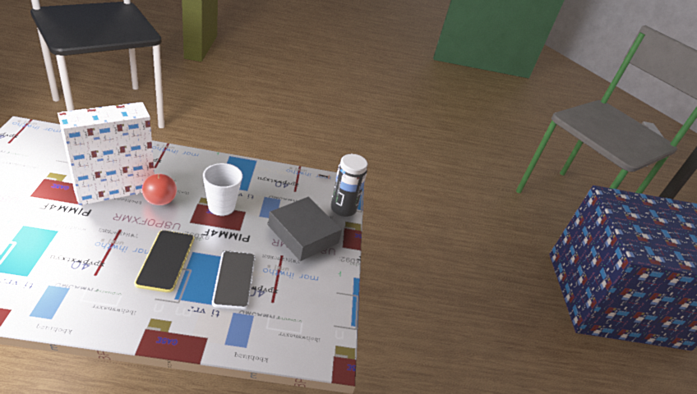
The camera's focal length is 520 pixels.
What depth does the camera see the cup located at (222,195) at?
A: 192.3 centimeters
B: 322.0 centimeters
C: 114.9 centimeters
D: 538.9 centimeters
C
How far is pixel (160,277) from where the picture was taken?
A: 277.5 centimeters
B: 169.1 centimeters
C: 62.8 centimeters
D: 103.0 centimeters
D
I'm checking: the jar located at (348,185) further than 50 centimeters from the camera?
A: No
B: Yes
B
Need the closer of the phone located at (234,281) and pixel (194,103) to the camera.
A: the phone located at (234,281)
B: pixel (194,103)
A
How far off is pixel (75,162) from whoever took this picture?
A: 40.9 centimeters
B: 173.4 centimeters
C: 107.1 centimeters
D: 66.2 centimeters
C
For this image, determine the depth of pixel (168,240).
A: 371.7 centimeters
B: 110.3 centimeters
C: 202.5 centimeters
B
